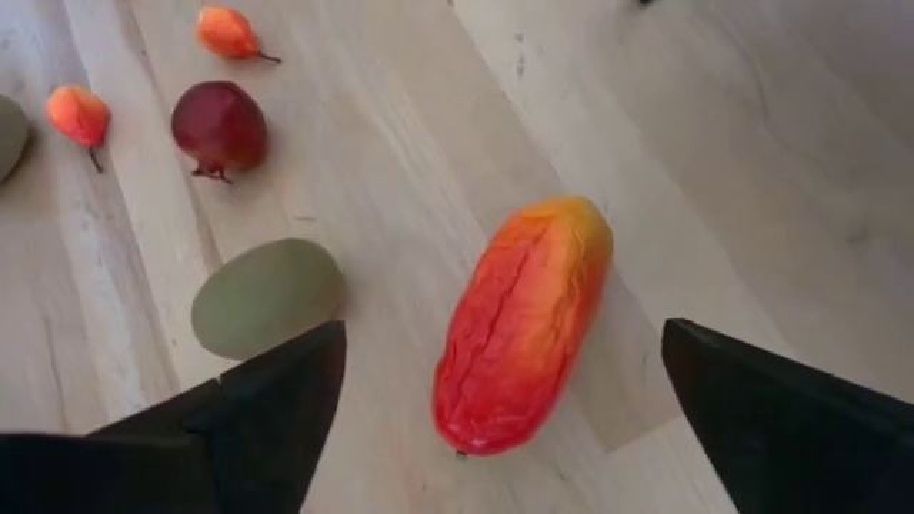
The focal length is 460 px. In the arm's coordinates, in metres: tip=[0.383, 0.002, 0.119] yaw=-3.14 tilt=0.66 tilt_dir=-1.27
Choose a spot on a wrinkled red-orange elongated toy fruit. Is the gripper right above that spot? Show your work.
Wrinkled red-orange elongated toy fruit: pixel (529, 301)
Going straight down, the gripper lands at: (526, 355)
Error right in the image ≈ 0.001 m
Error up in the image ≈ 0.020 m
Image right, in the arm's axes = (cos(yaw), sin(yaw)) = (cos(-3.14), sin(-3.14)) = (-1.000, -0.002)
Image up, in the arm's axes = (-sin(yaw), cos(yaw)) = (0.002, -1.000)
Move = error right · image right + error up · image up = 0.001 · (-1.000, -0.002) + 0.020 · (0.002, -1.000) = (-0.001, -0.020) m
Goal = tip + move = (0.383, 0.002) + (-0.001, -0.020) = (0.382, -0.018) m
Distance to move = √((-0.001)² + (-0.020)²) = 0.02002 m
Lined up (within 0.02 m)? 0.02002 ≥ 0.02, so no
